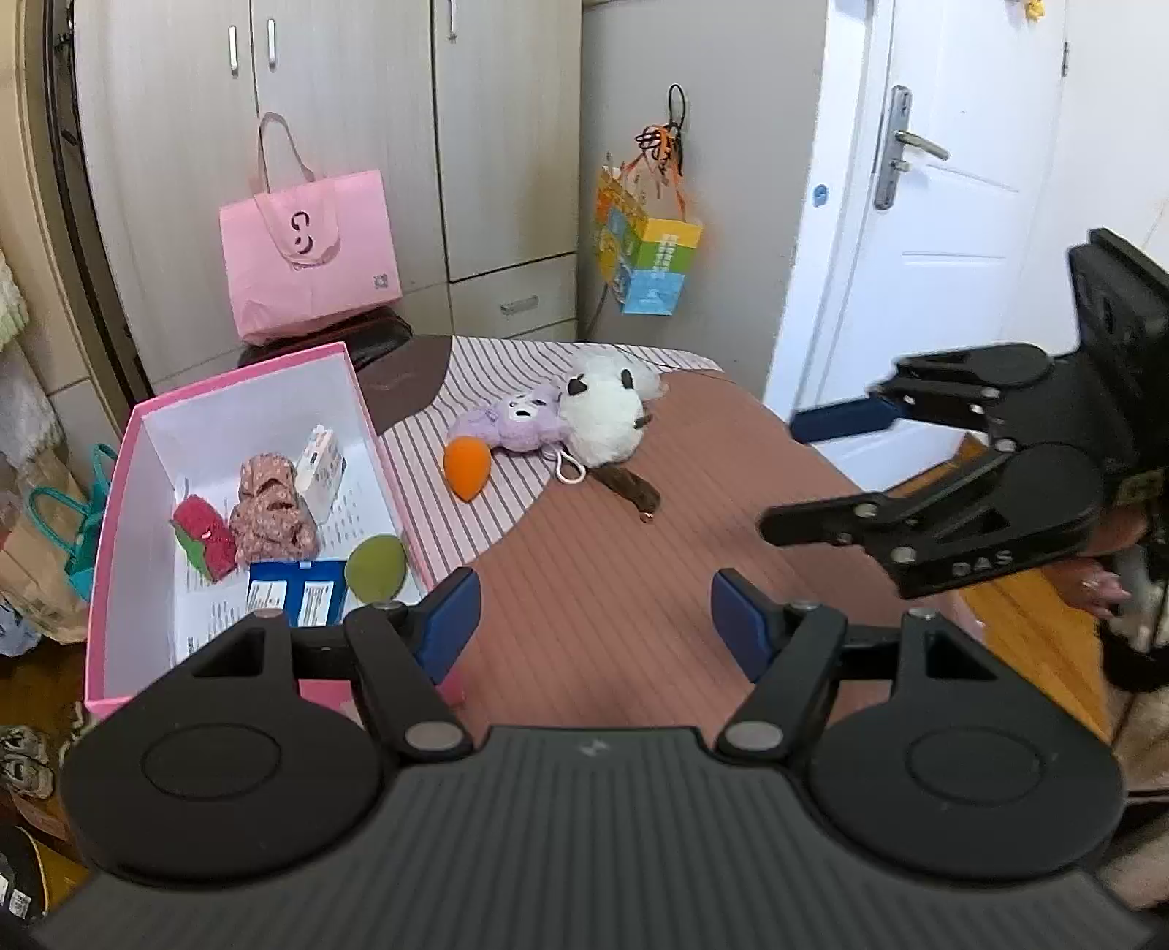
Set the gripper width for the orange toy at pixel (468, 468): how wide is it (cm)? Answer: About 3.9 centimeters.
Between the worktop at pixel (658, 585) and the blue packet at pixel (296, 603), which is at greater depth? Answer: That's the worktop.
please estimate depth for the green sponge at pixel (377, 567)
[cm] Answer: Estimated at 34.3 centimeters.
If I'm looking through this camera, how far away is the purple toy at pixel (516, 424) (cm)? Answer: It's roughly 46.3 centimeters from the lens.
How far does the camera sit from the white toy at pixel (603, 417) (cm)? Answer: Close to 44.7 centimeters.
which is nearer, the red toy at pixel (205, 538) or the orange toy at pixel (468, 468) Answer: The red toy is closest.
